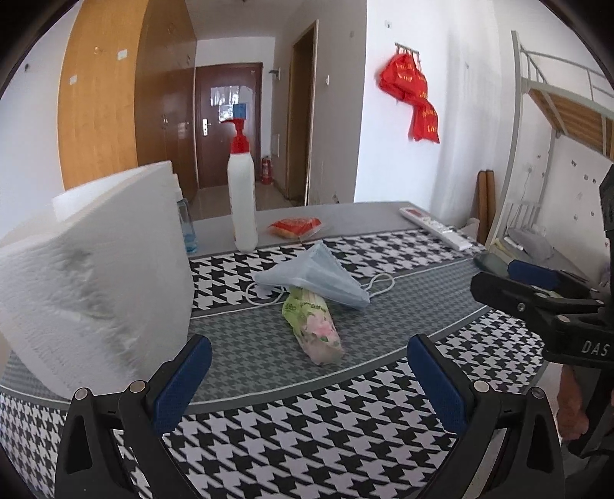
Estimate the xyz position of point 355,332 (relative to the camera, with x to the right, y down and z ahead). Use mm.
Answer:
(48, 66, 233)

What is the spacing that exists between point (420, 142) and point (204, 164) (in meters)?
3.13

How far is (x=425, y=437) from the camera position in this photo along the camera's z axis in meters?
0.13

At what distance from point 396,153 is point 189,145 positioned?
2.71 meters

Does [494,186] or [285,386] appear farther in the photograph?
[494,186]

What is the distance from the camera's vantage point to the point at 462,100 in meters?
1.19

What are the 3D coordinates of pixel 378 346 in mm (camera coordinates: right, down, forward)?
(68, 78, 217)

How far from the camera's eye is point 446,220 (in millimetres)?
1803

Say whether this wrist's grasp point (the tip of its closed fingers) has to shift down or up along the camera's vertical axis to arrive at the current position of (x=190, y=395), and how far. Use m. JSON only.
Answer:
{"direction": "down", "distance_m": 0.018}

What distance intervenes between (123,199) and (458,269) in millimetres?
432

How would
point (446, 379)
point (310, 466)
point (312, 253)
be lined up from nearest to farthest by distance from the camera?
point (446, 379) → point (310, 466) → point (312, 253)

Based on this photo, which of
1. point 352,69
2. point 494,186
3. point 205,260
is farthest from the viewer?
point 494,186

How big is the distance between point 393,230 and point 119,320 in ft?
1.50

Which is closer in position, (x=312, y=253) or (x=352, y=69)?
(x=312, y=253)

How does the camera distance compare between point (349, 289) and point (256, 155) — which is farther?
point (256, 155)

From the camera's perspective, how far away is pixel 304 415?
15.8 centimetres

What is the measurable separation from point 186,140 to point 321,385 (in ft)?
10.33

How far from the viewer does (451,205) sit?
5.671 feet

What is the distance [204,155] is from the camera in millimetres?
3114

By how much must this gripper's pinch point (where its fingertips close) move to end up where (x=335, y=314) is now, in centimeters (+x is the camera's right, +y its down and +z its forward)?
(2.9, 1.6, 12.3)

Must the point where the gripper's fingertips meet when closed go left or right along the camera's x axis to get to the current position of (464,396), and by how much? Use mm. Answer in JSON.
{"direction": "right", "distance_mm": 53}

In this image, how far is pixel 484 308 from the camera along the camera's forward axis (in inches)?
10.17

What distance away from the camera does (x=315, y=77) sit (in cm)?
152.4

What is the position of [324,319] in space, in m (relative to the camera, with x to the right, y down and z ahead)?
(0.014, 0.045, 0.201)

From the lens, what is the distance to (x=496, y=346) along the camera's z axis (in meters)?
0.20

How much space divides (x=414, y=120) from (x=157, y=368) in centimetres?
165.4

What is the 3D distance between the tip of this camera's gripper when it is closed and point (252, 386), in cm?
9.3
